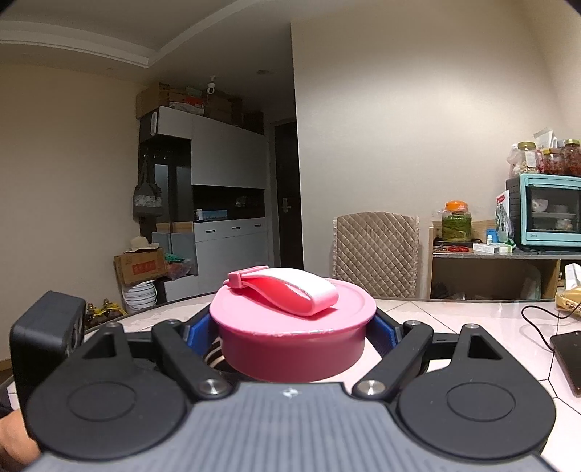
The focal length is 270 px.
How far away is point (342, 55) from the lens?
4.249ft

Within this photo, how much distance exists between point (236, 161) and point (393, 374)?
289.8 centimetres

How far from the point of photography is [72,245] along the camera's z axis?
158.4 cm

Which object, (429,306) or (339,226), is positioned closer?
(429,306)

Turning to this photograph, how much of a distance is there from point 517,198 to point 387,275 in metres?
0.693

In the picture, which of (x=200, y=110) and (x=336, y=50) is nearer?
(x=336, y=50)

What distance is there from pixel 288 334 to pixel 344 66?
1638 millimetres

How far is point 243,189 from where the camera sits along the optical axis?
305.1 centimetres

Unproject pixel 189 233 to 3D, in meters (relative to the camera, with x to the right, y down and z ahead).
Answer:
(-0.918, -0.099, 2.319)

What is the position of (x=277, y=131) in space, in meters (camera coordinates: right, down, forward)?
(-0.171, -1.397, 3.144)

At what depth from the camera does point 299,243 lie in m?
3.112

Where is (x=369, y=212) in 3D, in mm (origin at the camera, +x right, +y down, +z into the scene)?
(369, -152, 1240)

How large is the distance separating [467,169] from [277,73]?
1.935 meters

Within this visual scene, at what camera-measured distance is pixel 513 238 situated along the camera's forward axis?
33.02 inches

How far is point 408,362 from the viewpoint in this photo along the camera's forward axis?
68mm

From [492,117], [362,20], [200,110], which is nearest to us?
[492,117]

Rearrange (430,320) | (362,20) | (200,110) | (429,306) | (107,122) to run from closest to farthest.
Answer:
(430,320) < (429,306) < (362,20) < (107,122) < (200,110)

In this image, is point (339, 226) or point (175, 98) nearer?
point (339, 226)

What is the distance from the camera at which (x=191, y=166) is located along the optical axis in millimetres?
2252

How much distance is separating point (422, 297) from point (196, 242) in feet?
6.189

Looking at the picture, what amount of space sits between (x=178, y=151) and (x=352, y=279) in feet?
6.557

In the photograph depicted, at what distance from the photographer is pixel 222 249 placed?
8.462 ft

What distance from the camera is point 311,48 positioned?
1.383 metres
